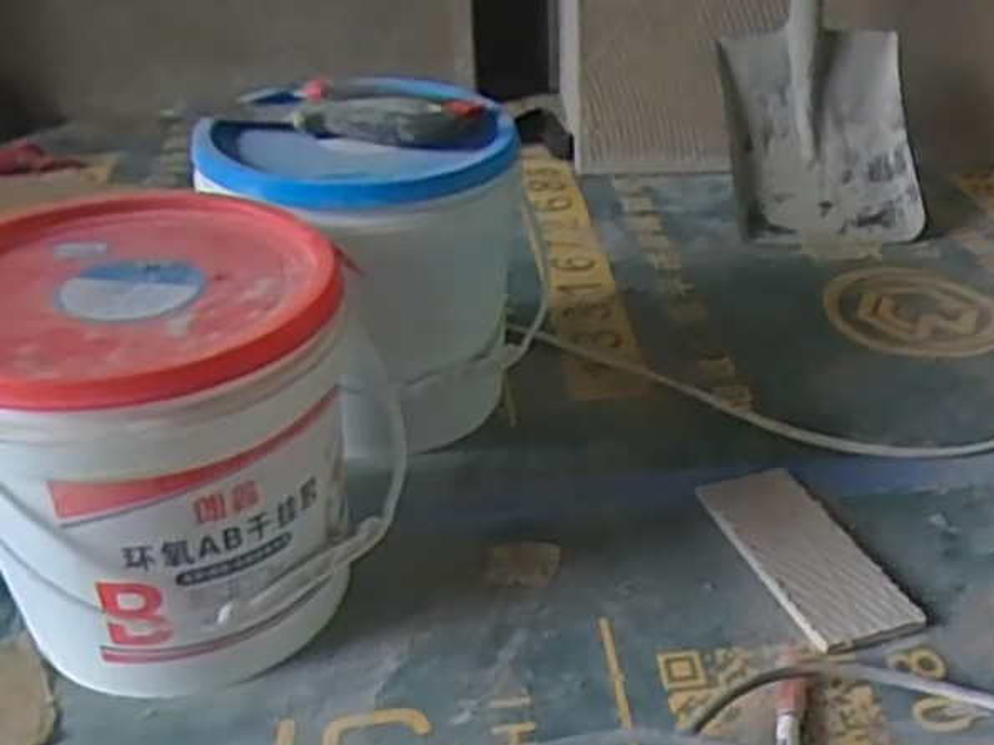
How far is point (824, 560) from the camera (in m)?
0.673
